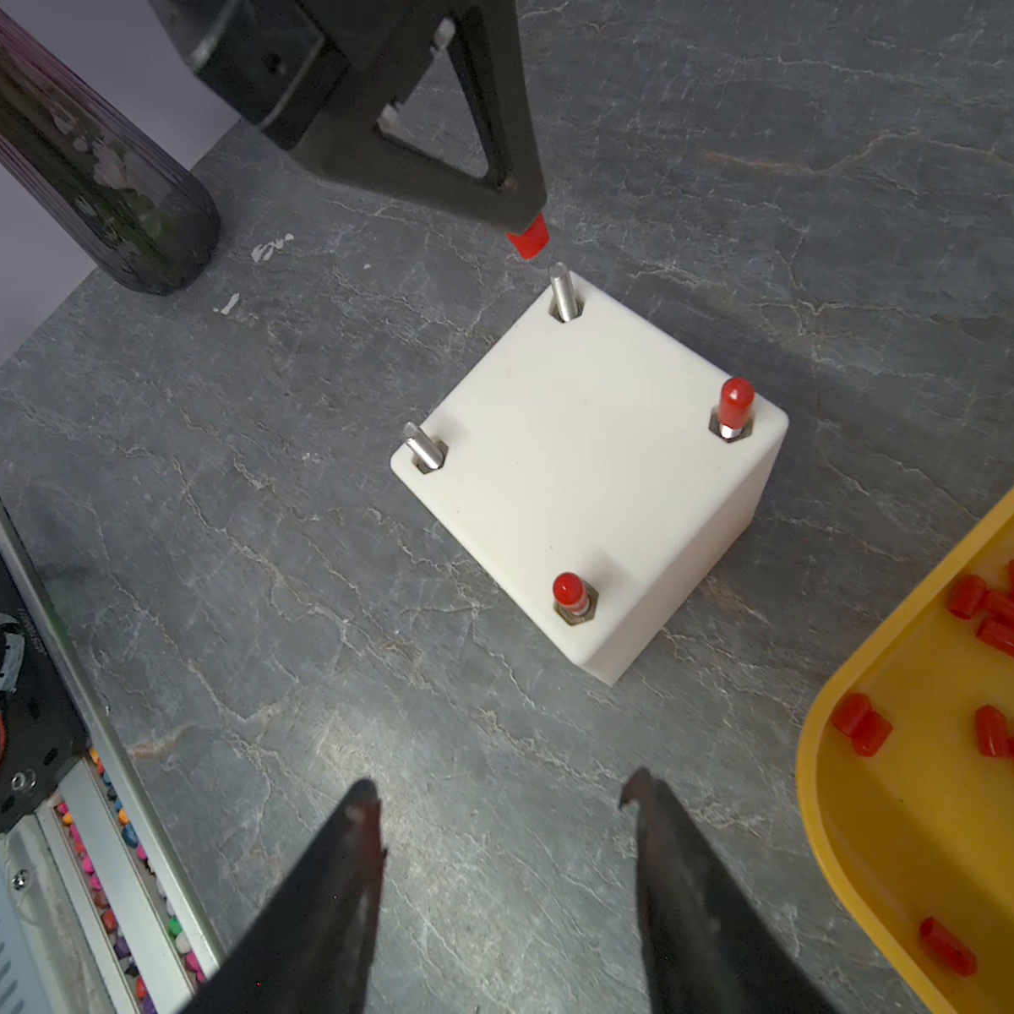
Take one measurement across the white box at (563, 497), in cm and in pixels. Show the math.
Physical size ≈ 10.6 cm
Edges: (494, 579), (690, 351)
Apparent size = sqrt((690 - 494)^2 + (579 - 351)^2) = 301 px
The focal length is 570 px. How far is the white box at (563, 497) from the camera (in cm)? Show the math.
Distance from the camera = focal length * physical size / apparent size = 570 * 10.6 / 301 = 20.1 cm
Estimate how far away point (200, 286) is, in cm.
46.6
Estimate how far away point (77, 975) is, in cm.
30.5
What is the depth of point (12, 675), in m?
0.368
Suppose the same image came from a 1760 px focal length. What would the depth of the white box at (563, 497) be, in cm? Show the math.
Distance from the camera = focal length * physical size / apparent size = 1760 * 10.6 / 301 = 62.0 cm
